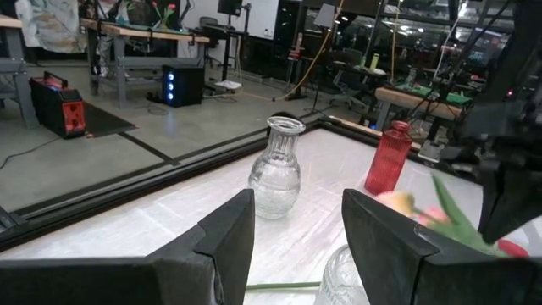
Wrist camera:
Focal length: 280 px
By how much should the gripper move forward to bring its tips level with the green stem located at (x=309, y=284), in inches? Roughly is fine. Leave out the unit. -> 5
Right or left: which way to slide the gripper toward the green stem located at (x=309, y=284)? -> right
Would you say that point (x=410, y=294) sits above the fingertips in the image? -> no
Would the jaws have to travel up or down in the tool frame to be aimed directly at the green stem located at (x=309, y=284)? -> down
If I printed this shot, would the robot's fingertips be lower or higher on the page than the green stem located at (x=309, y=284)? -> higher
